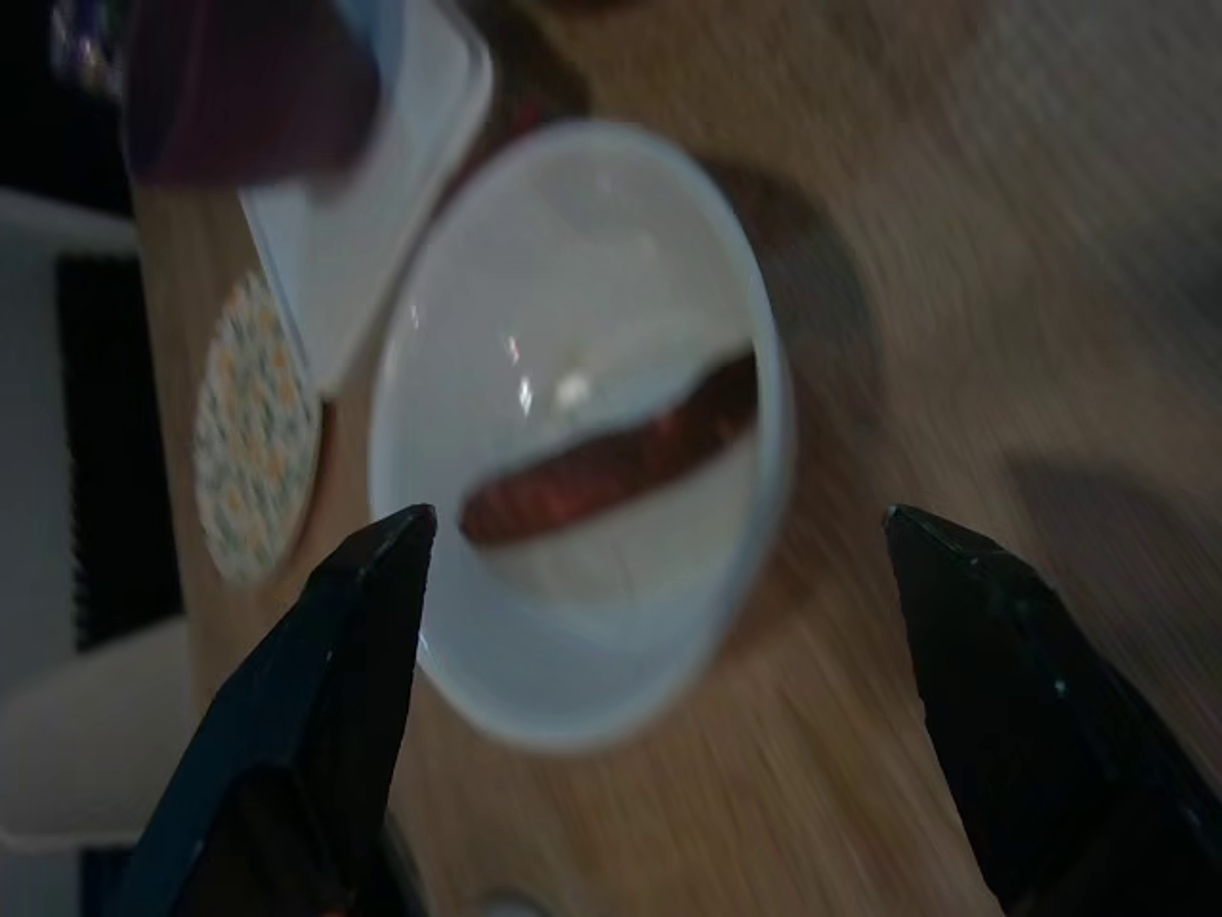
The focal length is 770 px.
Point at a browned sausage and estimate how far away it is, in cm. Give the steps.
Location: (617, 467)
Edge pixels: (603, 434), (635, 497)
Span in the image = √((635 − 603)² + (497 − 434)²) = 71 px
Real span ≈ 1.8 cm
Distance = focal length × real span ÷ span in the image = 770 × 1.8 ÷ 71 = 19.5 cm
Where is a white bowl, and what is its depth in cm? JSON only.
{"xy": [587, 277], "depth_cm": 22.0}
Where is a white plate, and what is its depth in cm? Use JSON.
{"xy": [333, 247], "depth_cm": 28.6}
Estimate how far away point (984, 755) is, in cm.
8.0
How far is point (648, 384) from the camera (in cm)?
21.3
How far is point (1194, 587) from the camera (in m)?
0.132
